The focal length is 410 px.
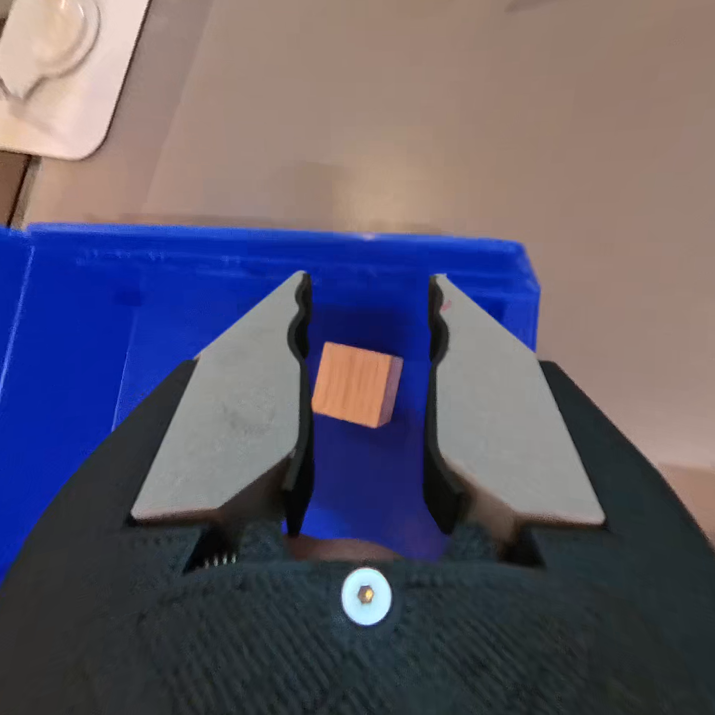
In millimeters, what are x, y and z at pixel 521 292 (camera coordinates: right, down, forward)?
(77, -32, 184)

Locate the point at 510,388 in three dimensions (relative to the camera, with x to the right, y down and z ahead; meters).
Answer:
(0.032, 0.005, 0.086)

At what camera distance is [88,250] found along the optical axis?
234 mm

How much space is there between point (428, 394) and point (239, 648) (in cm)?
5.2

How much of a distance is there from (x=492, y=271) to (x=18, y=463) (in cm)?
28.9

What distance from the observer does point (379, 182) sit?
26.3 centimetres

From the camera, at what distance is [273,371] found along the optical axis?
0.299ft

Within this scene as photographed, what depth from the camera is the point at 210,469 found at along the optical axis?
0.239 ft

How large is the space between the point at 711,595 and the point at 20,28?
59.8cm

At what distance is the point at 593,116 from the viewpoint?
224mm

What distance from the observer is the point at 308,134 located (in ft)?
0.918

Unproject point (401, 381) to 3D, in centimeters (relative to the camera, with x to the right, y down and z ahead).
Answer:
(2.8, 1.2, 25.2)

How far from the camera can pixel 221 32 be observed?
30.6 centimetres

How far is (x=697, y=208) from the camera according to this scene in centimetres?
20.8

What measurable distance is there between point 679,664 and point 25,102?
21.14 inches

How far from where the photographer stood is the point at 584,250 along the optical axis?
0.739 feet

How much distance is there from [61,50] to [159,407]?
17.40 inches
